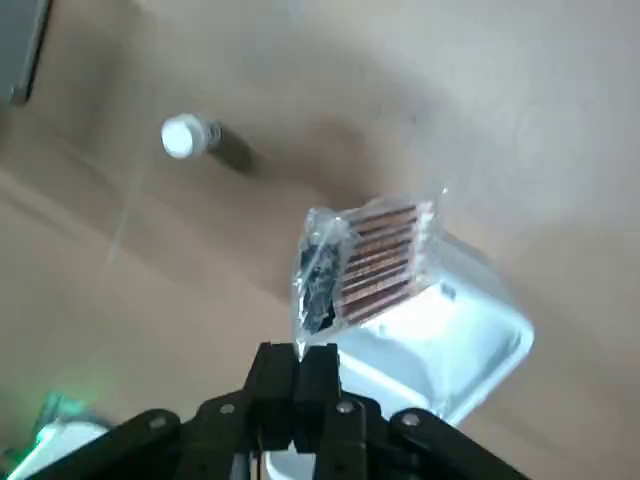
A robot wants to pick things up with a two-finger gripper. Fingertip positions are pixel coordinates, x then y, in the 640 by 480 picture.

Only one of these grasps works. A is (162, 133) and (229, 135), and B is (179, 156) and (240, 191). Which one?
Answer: A

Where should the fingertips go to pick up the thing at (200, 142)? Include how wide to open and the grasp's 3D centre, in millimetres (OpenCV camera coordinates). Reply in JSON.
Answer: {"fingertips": [[186, 104], [204, 163]], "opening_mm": 55, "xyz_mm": [-119, -102, 359]}

